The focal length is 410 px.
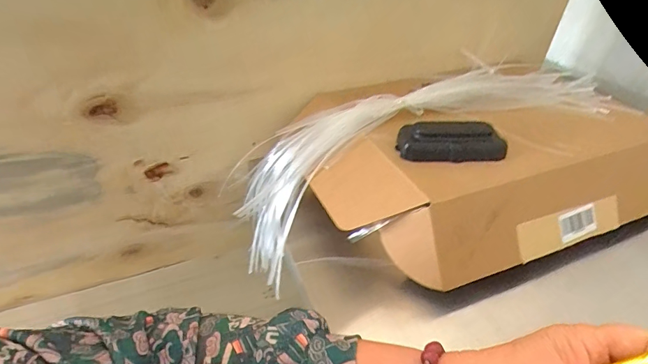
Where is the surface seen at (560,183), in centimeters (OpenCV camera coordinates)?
(23.6, 0.2, 41.1)

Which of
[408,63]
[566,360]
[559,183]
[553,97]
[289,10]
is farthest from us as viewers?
[408,63]

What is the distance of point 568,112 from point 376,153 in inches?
10.26

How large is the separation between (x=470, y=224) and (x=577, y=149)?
0.165 m

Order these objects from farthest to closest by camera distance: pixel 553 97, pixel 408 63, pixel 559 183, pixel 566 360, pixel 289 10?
pixel 408 63, pixel 553 97, pixel 289 10, pixel 559 183, pixel 566 360

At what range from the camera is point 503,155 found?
422mm

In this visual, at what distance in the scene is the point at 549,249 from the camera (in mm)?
413

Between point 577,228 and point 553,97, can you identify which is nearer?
point 577,228

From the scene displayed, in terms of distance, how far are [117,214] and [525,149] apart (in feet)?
1.647

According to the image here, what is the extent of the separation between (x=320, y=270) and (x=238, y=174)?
0.196 m

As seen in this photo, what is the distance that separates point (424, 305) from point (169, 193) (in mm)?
359

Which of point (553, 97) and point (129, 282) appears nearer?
point (553, 97)

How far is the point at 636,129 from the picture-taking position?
46.8cm

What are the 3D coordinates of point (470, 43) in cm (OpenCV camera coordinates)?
(21.4, -20.3, 60.4)

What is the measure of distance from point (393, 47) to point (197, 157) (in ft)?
0.987

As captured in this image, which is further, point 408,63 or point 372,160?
point 408,63

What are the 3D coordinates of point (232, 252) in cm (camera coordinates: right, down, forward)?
(-15.2, 11.6, 68.2)

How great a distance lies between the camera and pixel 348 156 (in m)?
0.445

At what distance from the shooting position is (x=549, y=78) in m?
0.567

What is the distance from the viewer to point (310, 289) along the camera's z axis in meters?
0.434

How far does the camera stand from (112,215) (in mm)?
539

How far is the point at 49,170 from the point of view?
46.7 cm

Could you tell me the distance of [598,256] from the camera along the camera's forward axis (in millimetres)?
448
